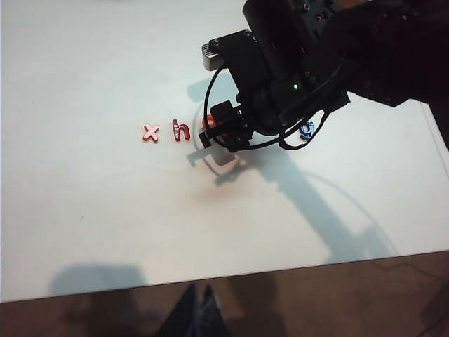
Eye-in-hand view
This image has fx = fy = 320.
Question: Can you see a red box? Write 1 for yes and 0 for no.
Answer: 0

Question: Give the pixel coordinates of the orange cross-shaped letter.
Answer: (151, 131)

